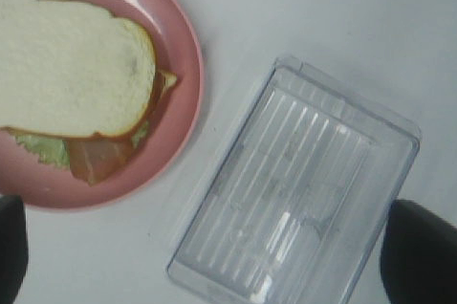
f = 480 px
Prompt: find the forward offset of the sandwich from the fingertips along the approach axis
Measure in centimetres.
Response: 22.5 cm.

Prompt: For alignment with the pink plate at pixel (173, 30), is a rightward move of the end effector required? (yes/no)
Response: No.

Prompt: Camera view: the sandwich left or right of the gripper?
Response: Left.

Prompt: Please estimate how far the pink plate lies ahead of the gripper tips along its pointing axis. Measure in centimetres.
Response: 29.0 cm.

